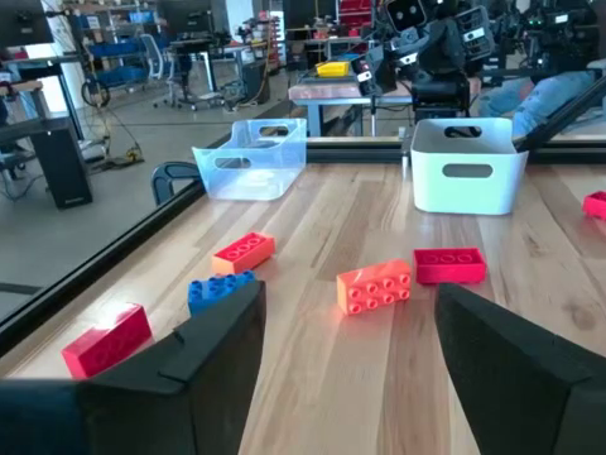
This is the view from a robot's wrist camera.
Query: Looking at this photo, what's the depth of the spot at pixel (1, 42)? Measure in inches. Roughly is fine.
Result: 111 inches.
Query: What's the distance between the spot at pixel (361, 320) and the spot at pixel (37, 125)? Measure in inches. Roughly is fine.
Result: 130 inches.
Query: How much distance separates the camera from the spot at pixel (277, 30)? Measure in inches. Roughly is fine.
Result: 166 inches.
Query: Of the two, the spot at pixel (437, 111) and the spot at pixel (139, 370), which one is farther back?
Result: The spot at pixel (437, 111).
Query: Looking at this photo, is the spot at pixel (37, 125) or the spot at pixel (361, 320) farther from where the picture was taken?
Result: The spot at pixel (37, 125).
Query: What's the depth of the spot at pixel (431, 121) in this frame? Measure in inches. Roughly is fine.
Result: 26 inches.
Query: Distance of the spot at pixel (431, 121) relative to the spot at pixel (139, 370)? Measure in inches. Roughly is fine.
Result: 26 inches.
